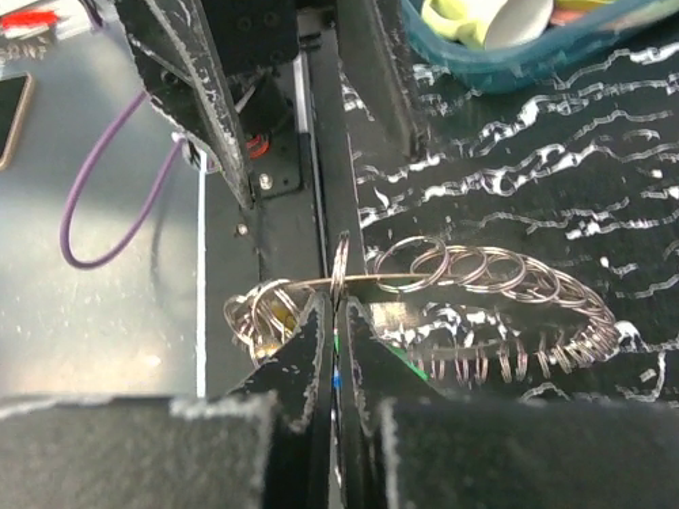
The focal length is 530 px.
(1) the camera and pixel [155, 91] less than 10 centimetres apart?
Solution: no
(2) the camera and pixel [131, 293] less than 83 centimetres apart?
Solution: yes
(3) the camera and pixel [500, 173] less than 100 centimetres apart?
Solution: yes
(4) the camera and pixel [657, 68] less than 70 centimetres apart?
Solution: yes
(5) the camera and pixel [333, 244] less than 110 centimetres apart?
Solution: yes
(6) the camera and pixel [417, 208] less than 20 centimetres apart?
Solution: no
